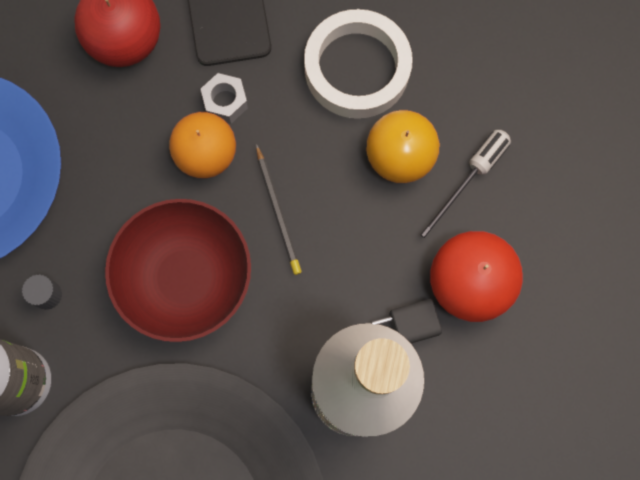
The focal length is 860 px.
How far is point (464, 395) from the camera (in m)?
0.77
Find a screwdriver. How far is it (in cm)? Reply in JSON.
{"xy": [479, 166], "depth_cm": 79.4}
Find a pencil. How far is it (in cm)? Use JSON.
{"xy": [278, 213], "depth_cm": 79.3}
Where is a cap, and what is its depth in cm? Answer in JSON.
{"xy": [42, 292], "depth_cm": 75.1}
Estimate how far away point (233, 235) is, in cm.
76.5
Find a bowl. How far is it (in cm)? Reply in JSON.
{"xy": [178, 270], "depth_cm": 78.3}
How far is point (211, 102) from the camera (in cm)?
80.2
